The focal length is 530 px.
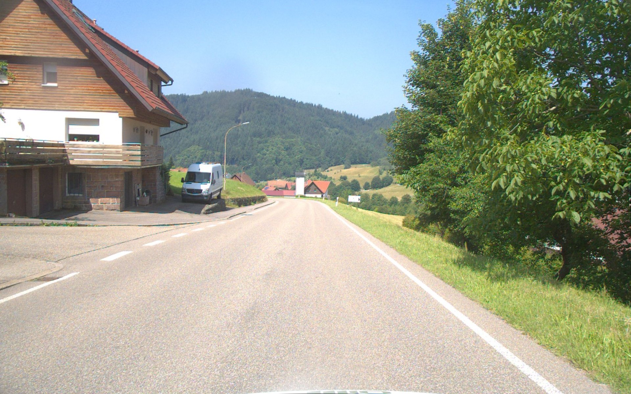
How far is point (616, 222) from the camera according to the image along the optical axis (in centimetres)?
995

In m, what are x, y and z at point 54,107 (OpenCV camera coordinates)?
(-13.63, -4.23, 27.18)

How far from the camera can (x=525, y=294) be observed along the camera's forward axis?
25.9 feet

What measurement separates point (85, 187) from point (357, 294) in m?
23.7

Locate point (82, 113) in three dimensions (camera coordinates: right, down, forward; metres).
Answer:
(-12.29, -3.98, 27.43)

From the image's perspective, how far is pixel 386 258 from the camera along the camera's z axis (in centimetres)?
1246

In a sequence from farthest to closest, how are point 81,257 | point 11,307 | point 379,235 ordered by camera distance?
point 379,235, point 81,257, point 11,307

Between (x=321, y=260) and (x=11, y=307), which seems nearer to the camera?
(x=11, y=307)

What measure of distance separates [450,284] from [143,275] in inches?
214

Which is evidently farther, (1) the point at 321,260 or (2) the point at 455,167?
(2) the point at 455,167

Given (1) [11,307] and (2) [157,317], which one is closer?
(2) [157,317]

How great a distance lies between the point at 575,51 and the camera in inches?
358

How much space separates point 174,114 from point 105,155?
306 inches

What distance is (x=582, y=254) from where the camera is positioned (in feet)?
43.3

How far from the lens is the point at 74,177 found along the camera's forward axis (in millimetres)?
28013

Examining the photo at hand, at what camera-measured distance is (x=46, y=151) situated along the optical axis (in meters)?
24.2

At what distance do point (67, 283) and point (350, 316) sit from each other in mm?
4998

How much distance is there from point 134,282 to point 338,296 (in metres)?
3.52

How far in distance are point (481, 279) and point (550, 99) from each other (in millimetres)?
3349

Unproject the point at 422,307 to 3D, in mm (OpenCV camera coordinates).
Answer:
(1381, 1470, 7185)

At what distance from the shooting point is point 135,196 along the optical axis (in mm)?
31727

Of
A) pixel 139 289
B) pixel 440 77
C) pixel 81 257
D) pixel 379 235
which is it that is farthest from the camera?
pixel 440 77

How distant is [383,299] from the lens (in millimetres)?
7715
